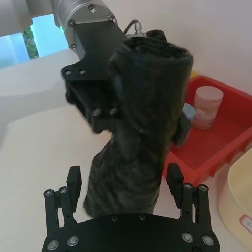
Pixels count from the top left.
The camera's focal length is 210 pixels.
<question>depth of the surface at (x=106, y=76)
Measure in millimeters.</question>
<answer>~143 millimeters.</answer>
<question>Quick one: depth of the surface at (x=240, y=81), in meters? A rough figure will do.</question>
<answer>~0.44 meters.</answer>
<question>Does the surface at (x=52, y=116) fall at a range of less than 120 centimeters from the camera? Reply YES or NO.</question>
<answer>YES.</answer>
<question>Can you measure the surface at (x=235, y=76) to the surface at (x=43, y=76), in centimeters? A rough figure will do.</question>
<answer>~53 centimeters.</answer>
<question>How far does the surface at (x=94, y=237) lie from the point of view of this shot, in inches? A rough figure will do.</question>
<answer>~4 inches.</answer>
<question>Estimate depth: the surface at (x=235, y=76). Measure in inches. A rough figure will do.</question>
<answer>~17 inches.</answer>
